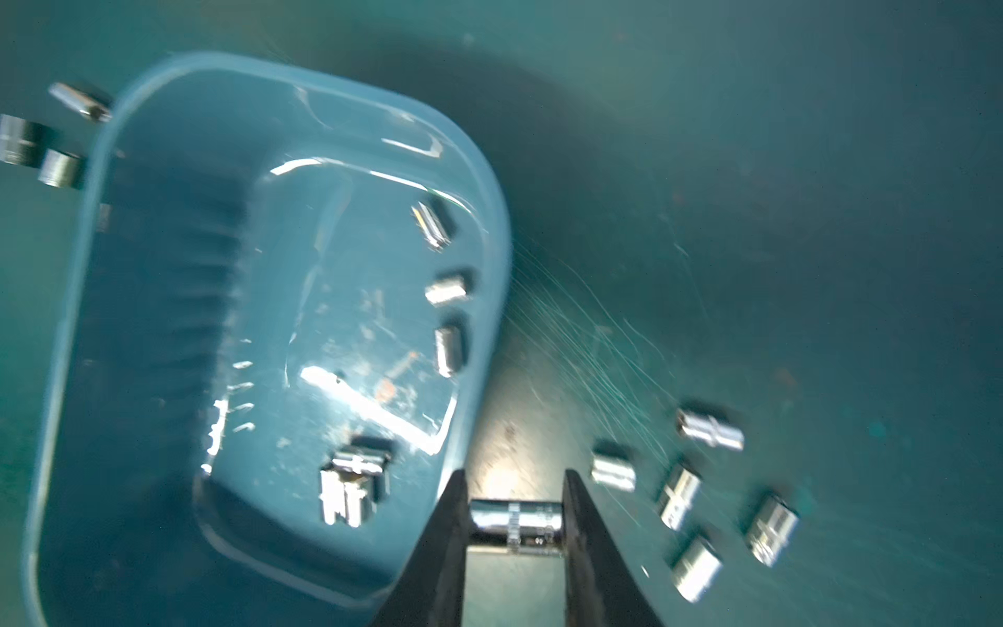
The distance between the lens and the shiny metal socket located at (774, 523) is 16.2 cm.
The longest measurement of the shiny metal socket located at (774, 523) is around 2.8 cm.
